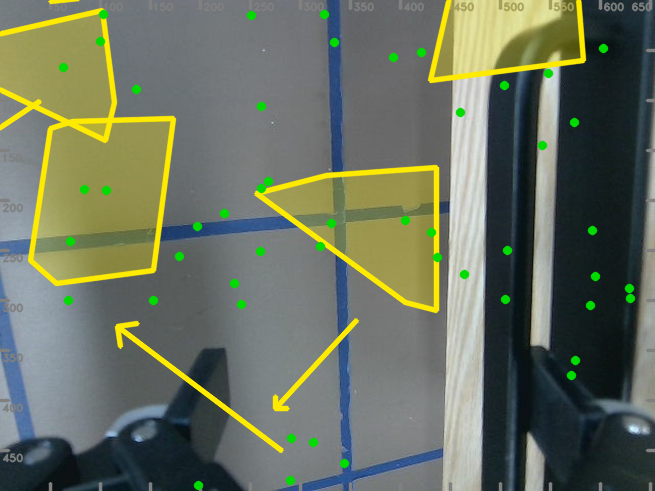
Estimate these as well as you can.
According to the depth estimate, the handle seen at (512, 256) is 125 mm from the camera.
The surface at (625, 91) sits 121 mm from the camera.
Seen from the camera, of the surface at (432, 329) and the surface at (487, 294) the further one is the surface at (432, 329).
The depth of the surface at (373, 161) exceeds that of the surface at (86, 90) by 66 mm.
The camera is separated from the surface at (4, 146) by 294 mm.
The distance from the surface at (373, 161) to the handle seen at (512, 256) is 251 mm.
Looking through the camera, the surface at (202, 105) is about 322 mm away.
